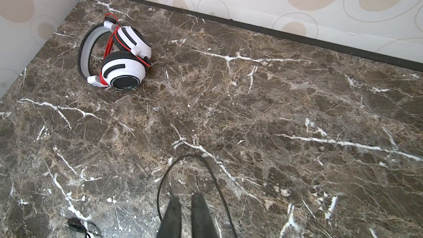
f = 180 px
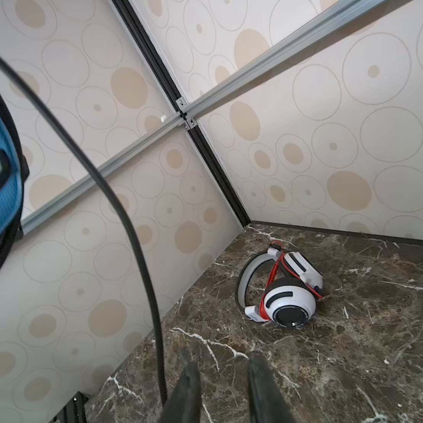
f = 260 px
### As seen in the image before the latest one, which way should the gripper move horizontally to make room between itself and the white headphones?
right

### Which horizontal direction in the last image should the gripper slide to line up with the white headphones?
right

